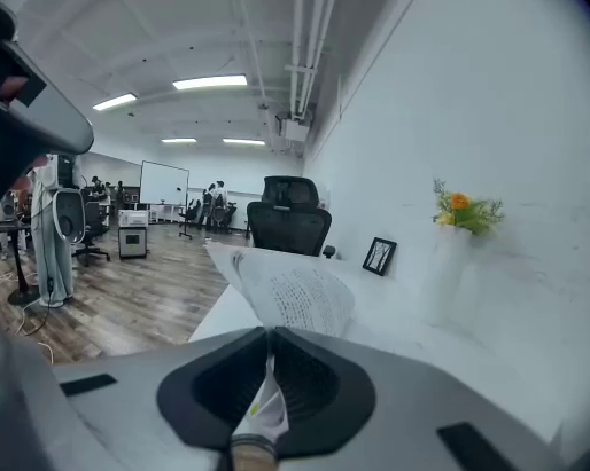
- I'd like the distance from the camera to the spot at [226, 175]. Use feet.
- 15.7 feet
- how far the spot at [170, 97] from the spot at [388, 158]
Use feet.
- 15.8 feet
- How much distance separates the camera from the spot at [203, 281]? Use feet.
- 6.4 feet
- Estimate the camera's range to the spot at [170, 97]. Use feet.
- 9.2 feet
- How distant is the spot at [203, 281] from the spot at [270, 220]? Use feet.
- 5.0 feet
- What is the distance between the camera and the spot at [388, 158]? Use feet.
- 2.8 feet
